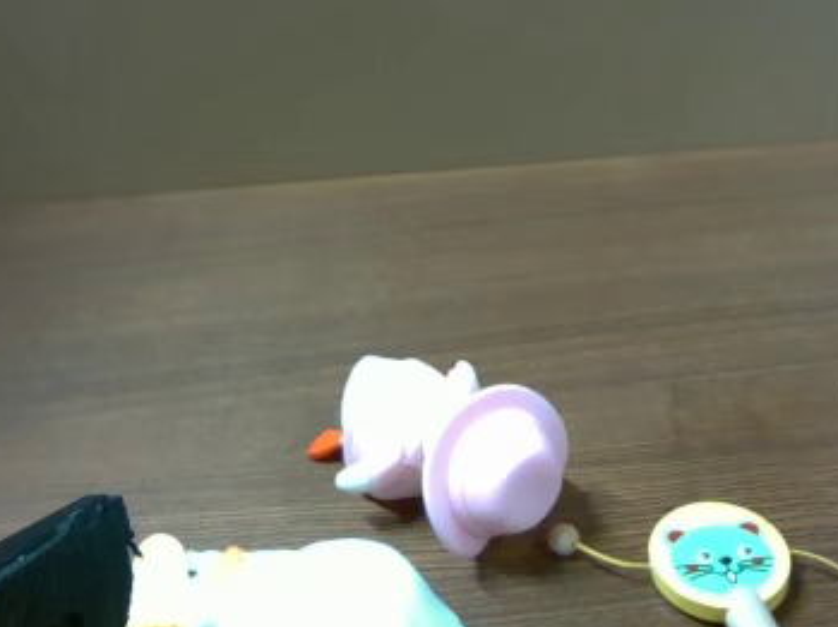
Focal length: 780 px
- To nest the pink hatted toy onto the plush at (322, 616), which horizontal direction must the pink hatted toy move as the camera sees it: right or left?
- left
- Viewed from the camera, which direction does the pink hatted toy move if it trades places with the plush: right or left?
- left
